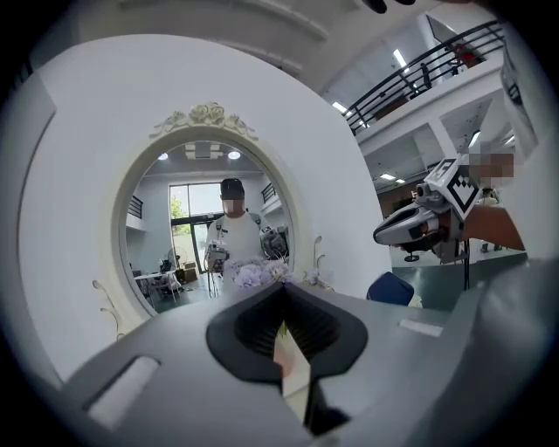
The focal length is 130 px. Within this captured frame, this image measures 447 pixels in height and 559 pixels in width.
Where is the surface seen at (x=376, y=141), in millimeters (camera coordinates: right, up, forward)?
(1952, 1629, 2142)

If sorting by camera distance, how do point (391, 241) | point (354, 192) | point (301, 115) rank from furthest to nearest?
1. point (354, 192)
2. point (301, 115)
3. point (391, 241)

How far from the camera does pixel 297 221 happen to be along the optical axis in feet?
1.240

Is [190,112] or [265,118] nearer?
[190,112]

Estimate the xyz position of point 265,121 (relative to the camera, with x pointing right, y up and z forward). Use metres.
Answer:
(-0.063, 0.356, 0.408)

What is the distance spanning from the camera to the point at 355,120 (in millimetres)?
2594

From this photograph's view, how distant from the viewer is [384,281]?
0.635 metres

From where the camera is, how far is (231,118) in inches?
12.14

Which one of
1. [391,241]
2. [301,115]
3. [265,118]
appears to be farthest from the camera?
[301,115]

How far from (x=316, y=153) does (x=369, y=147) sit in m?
2.816

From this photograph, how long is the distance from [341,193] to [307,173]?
210 millimetres

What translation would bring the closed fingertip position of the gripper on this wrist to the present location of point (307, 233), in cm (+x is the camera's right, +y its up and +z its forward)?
(6.4, 1.5, 27.0)

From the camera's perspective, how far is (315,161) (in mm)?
520

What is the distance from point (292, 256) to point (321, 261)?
0.103m

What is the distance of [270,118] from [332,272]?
63.8cm

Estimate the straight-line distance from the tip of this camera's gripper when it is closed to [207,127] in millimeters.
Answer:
414

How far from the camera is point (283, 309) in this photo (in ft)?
0.320

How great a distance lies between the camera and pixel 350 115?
2582 mm

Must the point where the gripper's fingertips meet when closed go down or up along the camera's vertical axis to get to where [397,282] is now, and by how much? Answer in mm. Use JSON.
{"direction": "down", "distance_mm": 346}

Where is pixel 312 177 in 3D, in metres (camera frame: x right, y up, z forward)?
(0.115, 0.165, 0.489)

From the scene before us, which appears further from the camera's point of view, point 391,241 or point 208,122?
point 208,122

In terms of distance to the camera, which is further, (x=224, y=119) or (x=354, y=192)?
(x=354, y=192)

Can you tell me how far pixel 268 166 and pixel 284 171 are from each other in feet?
0.165

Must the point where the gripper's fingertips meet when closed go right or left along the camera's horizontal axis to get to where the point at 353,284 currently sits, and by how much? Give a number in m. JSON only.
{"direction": "right", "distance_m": 0.316}

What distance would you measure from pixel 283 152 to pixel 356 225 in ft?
1.604

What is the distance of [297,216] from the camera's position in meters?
0.377

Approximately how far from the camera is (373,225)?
2.370ft
